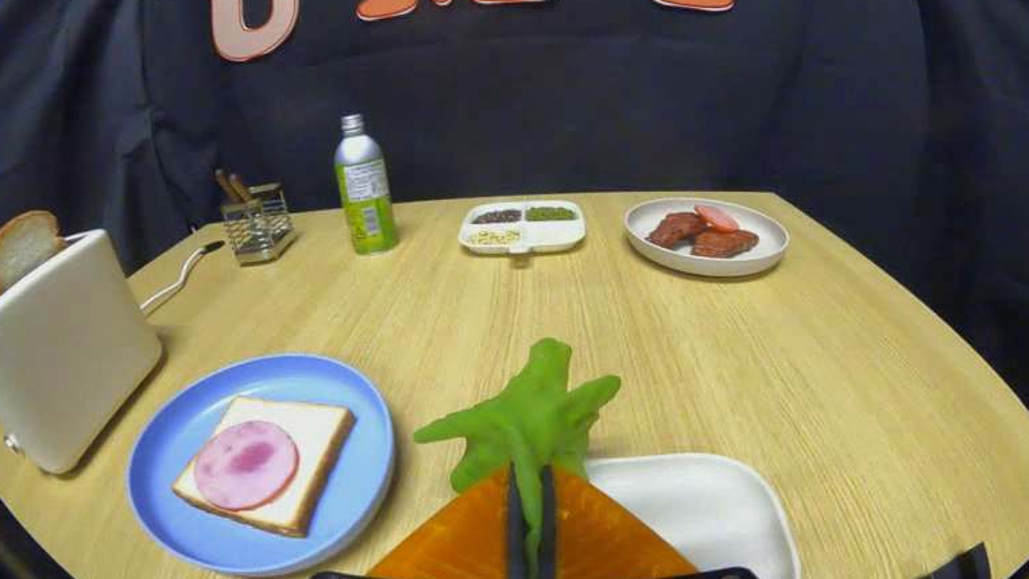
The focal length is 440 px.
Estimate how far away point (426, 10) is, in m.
0.63
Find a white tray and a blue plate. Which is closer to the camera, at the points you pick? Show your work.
White tray: pixel (542, 235), depth: about 54.6 cm
Blue plate: pixel (219, 543), depth: about 15.7 cm
Compare the depths: 15.7 < 54.6
Answer: blue plate
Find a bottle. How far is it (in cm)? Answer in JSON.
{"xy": [363, 178], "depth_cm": 50.7}
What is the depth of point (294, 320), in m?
0.41
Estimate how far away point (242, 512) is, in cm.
17.0
